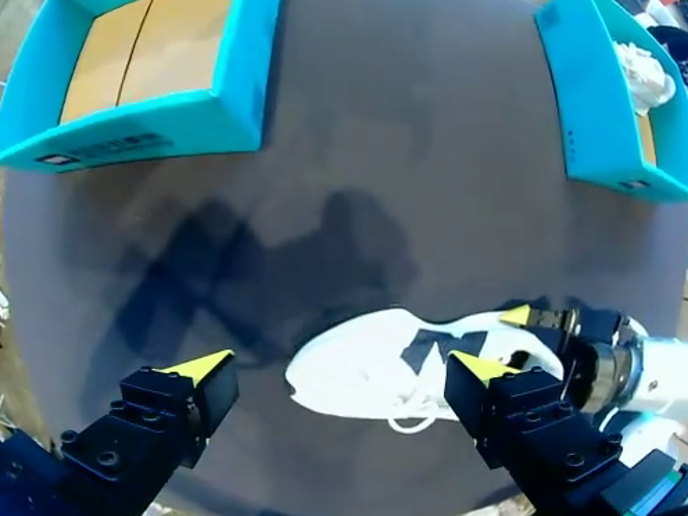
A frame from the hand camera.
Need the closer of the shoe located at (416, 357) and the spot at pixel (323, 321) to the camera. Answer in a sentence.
It's the shoe located at (416, 357).

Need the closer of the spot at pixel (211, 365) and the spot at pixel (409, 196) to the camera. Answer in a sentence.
It's the spot at pixel (211, 365).

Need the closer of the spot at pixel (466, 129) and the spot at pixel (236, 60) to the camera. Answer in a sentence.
It's the spot at pixel (236, 60).

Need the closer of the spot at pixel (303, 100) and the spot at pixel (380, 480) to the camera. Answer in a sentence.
It's the spot at pixel (303, 100).

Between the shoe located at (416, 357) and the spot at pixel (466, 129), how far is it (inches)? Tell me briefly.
About 10.3 inches, straight-line.

